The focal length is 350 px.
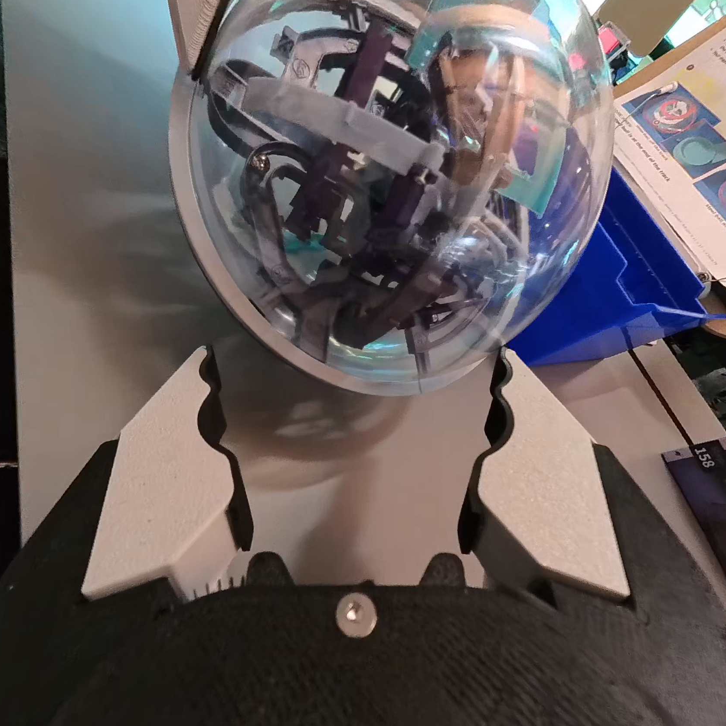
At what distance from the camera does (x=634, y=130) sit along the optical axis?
0.415 m

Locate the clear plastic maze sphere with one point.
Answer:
[390, 171]

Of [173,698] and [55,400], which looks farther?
[55,400]

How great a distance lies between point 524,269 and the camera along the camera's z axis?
10.6 centimetres

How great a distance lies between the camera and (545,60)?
0.093 m

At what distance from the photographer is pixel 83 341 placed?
0.135 m

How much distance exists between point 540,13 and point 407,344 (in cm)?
9.1

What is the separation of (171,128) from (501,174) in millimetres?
94

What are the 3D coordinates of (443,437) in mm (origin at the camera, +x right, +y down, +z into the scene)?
(48, 47, 215)

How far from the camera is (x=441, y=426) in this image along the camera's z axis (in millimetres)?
219

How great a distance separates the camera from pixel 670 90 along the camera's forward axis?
0.411 metres

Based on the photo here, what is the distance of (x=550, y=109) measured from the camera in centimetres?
9.5

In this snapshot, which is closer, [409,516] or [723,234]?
[409,516]

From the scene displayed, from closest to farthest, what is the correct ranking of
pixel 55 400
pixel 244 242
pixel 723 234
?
pixel 244 242 → pixel 55 400 → pixel 723 234

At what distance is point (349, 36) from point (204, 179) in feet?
0.167

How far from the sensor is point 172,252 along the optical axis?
0.574 ft

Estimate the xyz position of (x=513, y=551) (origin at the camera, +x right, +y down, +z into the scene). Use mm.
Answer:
(27, 34, 63)

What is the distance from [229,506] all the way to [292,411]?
0.337ft
